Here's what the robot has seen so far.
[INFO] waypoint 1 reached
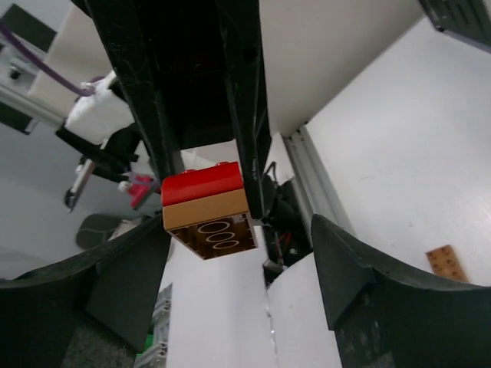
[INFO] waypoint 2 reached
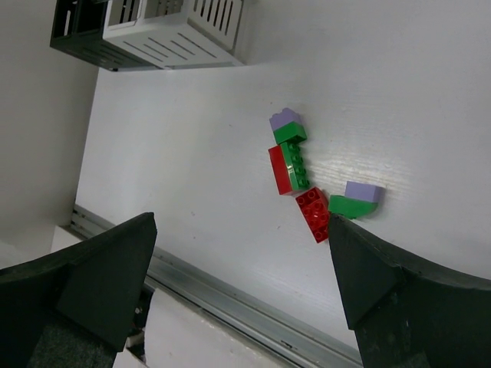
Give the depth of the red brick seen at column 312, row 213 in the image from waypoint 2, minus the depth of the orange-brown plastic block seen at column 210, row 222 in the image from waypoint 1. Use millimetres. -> 256 millimetres.
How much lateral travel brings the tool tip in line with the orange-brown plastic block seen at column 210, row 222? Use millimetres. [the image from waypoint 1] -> Left by 10 millimetres.
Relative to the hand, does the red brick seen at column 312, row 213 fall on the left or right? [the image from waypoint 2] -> Right.
